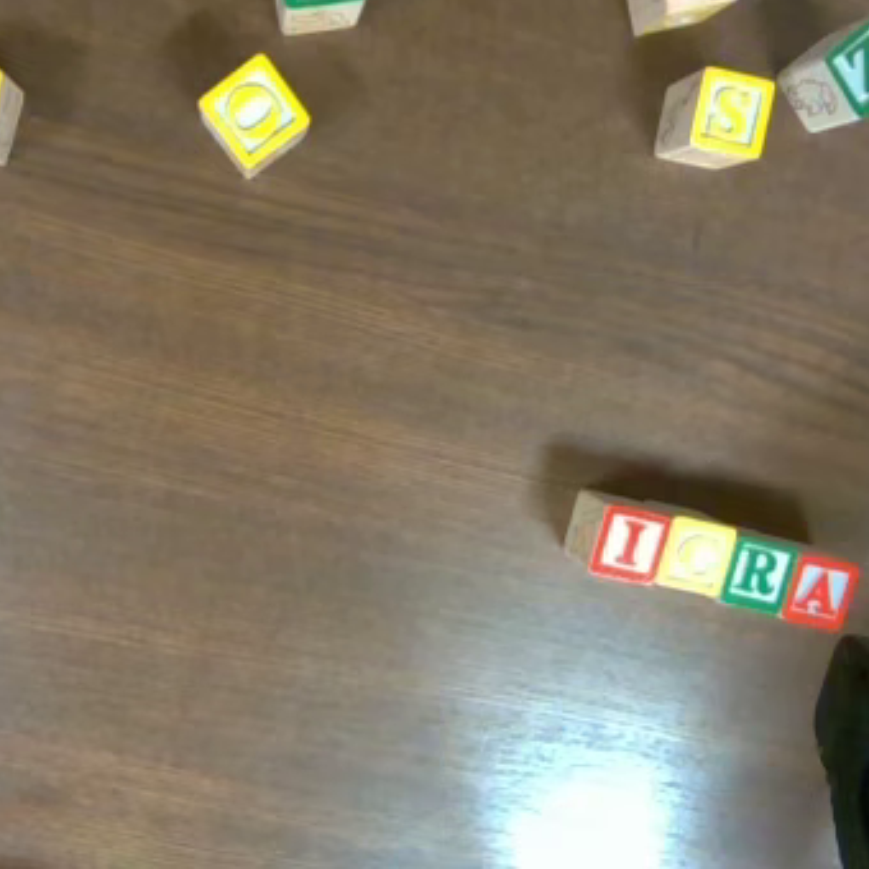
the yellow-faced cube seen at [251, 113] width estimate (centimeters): 3.1
